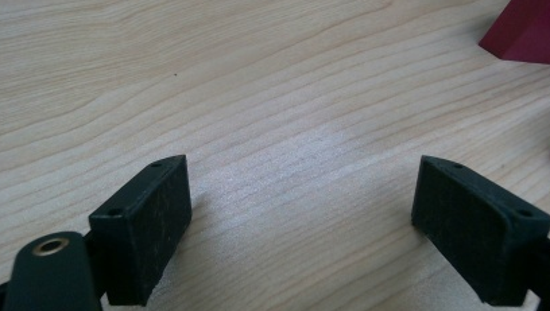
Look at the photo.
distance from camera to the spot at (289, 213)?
around 103mm

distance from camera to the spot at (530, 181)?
around 109mm

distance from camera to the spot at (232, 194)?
around 106mm

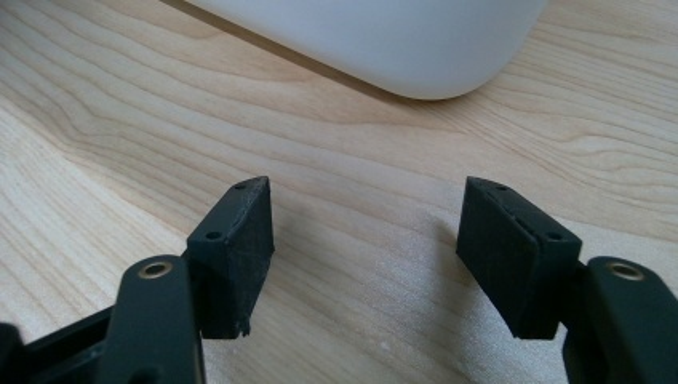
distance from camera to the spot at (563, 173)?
around 119mm

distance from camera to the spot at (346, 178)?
around 118mm

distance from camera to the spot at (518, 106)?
around 134mm

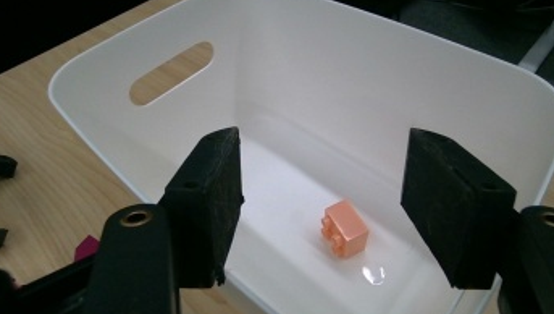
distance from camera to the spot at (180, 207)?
around 73mm

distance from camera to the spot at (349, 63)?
around 267mm

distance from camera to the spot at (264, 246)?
around 291mm

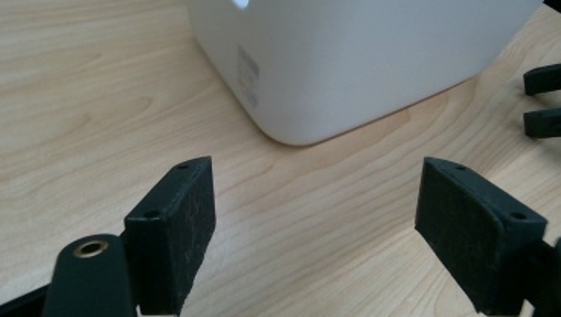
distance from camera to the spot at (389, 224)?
around 210mm

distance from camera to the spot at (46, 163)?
around 203mm

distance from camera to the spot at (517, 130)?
around 280mm

